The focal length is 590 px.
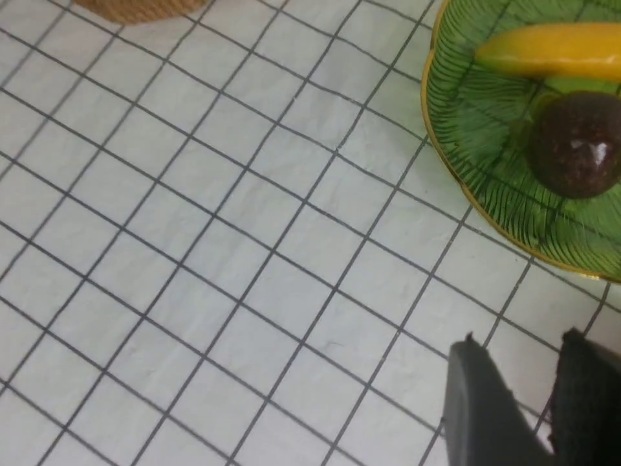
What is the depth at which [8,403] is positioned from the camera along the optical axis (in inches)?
14.47

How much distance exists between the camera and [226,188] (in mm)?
409

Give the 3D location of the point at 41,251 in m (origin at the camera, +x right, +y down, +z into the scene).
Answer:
(-0.185, 0.013, 0.398)

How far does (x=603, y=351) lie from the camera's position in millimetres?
103

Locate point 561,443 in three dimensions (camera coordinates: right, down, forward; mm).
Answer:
(45, 38, 107)

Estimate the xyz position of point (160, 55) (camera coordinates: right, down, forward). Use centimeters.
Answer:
(-11.3, -13.4, 44.4)

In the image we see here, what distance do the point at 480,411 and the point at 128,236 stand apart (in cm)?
34.8

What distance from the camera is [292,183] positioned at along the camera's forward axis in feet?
1.340

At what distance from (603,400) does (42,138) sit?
1.388 feet

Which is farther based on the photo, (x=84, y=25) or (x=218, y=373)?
(x=84, y=25)

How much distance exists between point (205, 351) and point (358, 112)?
19.8 cm

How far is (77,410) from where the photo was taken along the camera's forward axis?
36.6 centimetres

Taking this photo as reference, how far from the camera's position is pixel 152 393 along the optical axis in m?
0.368

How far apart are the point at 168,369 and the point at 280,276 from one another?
0.307 feet

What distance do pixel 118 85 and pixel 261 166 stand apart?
128 mm

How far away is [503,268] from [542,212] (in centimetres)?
4.8

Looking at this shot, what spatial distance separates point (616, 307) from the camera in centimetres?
37.8

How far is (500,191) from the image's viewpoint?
399mm

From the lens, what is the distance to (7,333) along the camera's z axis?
381 mm
